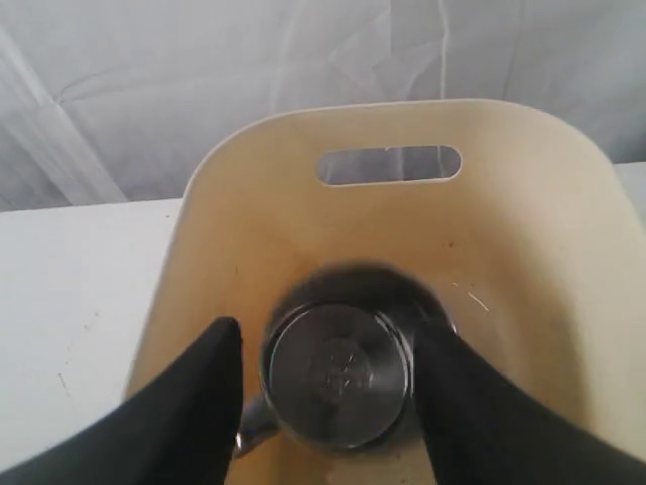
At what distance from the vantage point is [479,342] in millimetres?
306

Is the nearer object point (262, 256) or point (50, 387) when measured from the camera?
point (262, 256)

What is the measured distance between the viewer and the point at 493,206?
0.268 m

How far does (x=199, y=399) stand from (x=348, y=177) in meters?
0.411

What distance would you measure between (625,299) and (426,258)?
0.444ft

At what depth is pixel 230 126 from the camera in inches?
17.26

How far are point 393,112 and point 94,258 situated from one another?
0.266 m

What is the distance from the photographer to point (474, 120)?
0.781 ft

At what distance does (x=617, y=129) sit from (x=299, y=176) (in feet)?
1.082

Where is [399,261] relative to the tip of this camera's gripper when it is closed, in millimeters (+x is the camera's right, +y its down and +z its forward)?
(49, -5, 204)

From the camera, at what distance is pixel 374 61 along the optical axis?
1.264ft

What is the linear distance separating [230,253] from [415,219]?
112mm

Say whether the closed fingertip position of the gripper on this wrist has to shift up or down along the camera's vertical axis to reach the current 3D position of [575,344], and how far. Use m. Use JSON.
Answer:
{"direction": "down", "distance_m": 0.024}

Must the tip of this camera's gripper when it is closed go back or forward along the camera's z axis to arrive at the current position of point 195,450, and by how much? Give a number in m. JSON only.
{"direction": "back", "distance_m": 0.037}

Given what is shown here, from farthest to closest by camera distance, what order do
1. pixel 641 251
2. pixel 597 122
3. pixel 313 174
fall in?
pixel 597 122 > pixel 313 174 > pixel 641 251

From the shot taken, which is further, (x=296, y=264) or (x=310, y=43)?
(x=310, y=43)

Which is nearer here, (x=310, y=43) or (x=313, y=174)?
(x=313, y=174)

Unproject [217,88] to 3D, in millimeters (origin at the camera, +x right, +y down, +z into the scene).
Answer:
(-84, -107, 405)

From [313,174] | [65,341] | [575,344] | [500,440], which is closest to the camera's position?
[500,440]

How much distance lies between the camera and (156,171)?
486mm

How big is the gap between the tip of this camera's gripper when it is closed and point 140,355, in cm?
8.2

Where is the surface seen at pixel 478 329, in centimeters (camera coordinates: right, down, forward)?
(9.8, 6.8, 31.1)

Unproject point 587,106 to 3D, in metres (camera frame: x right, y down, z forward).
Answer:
(0.225, -0.095, 0.423)

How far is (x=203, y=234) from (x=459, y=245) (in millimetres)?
158

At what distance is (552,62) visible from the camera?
0.388 meters

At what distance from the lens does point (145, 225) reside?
39.6 cm

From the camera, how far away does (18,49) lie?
14.87 inches
